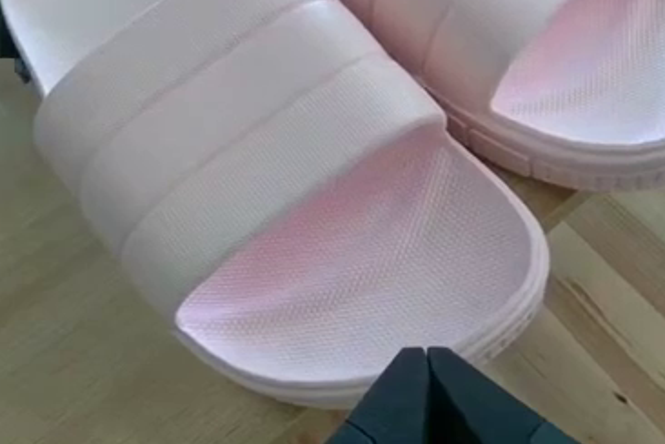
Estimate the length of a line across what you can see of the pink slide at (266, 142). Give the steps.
Physical span ≈ 9.0 cm
Endpoints: (124, 266), (378, 46)
Apparent span = √((378 - 124)² + (266 - 46)²) = 336 px
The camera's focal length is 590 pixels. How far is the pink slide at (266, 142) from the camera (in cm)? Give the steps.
Distance = focal length · physical span / apparent span = 590 · 9.0 / 336 = 15.8 cm
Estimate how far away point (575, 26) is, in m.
0.184
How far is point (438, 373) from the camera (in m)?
0.091
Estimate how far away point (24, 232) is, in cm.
21.3
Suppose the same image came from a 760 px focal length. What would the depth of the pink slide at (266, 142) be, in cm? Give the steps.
Distance = focal length · physical span / apparent span = 760 · 9.0 / 336 = 20.4 cm
